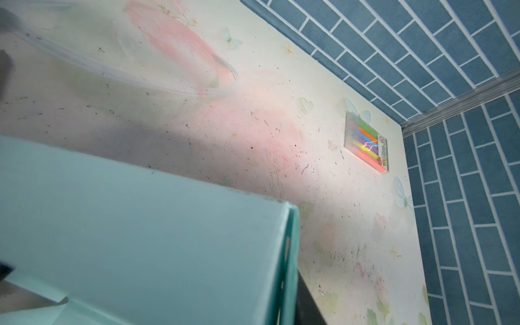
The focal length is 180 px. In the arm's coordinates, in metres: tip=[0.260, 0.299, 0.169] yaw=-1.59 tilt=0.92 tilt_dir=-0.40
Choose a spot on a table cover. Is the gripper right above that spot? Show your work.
Table cover: pixel (253, 126)
Going straight down, the gripper lands at: (206, 257)
Offset right in the picture ≈ 0.060 m
Offset up in the picture ≈ 0.195 m
Picture right, in the arm's axes = (cos(yaw), sin(yaw)) = (cos(-1.59), sin(-1.59)) = (-0.019, -1.000)
Picture up, in the arm's axes = (-sin(yaw), cos(yaw)) = (1.000, -0.019)
Move = offset right * picture right + offset up * picture up = 0.060 * (-0.019, -1.000) + 0.195 * (1.000, -0.019) = (0.194, -0.064) m
Target = tip + move = (0.260, 0.299) + (0.194, -0.064) = (0.454, 0.235) m
Length of the move = sqrt(0.194^2 + (-0.064)^2) = 0.204 m
Lined up (within 0.02 m)? 0.204 >= 0.02, so no
